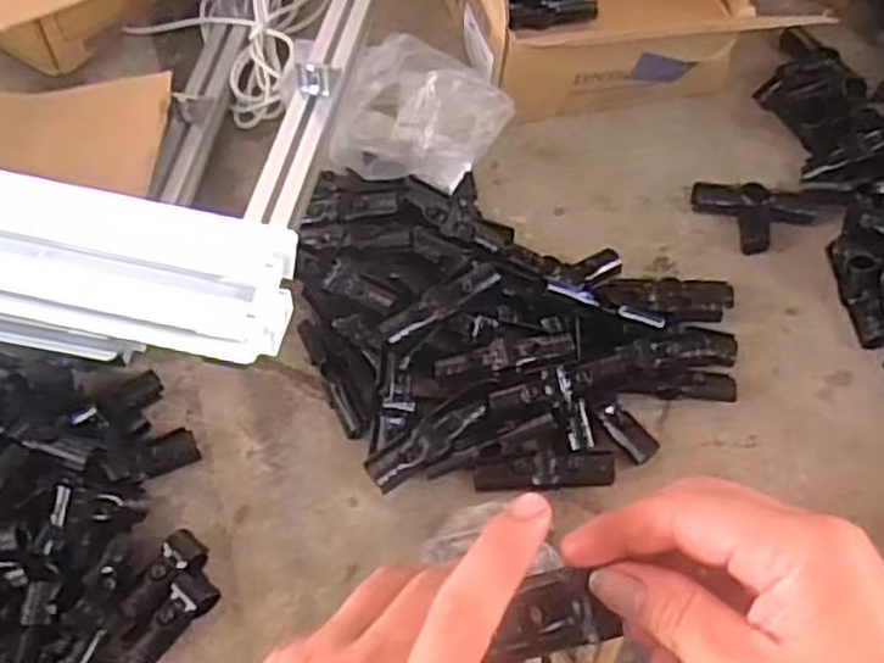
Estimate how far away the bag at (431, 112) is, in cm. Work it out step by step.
Edges: (351, 71), (502, 130)
Real span ~ 18.3 cm
Apparent span = sqrt((502 - 351)**2 + (130 - 71)**2) = 162 px
Focal length ~ 840 px
Depth = focal length * real span / apparent span = 840 * 18.3 / 162 = 94.9 cm
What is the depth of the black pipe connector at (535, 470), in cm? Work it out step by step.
Edges: (471, 476), (615, 465)
Real span ~ 13.4 cm
Apparent span = sqrt((615 - 471)**2 + (476 - 465)**2) = 144 px
Depth = focal length * real span / apparent span = 840 * 13.4 / 144 = 78.2 cm
